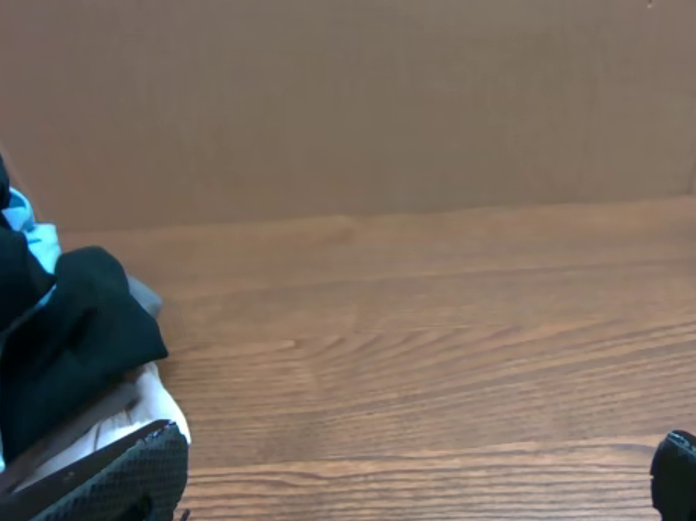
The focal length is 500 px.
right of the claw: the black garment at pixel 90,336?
no
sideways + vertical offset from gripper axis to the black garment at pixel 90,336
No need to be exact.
left 17 centimetres; down 7 centimetres
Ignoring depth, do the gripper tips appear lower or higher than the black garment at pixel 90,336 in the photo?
lower
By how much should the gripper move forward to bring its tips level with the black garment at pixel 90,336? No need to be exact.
approximately 14 centimetres
